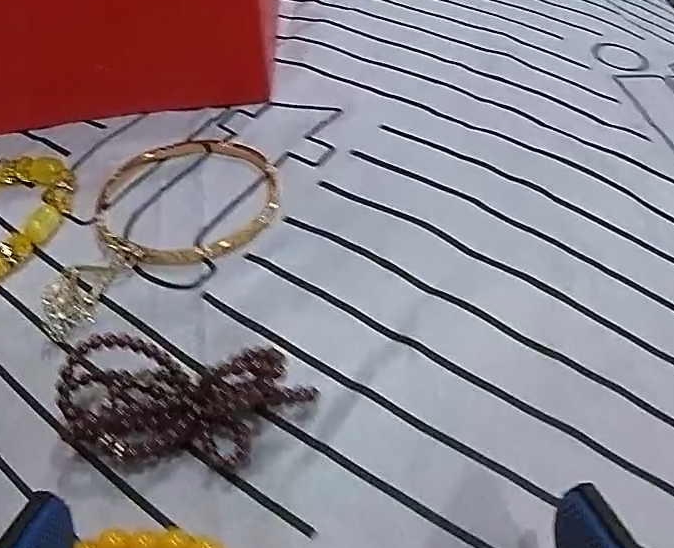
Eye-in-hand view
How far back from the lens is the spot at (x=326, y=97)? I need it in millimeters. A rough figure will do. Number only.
235
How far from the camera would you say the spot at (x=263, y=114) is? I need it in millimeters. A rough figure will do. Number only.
229
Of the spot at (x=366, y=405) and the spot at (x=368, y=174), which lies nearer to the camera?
spot at (x=366, y=405)
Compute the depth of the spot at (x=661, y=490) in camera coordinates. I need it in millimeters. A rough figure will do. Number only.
131
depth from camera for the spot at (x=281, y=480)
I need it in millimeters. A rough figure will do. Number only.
139
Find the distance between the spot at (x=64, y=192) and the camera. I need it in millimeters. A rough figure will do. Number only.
201
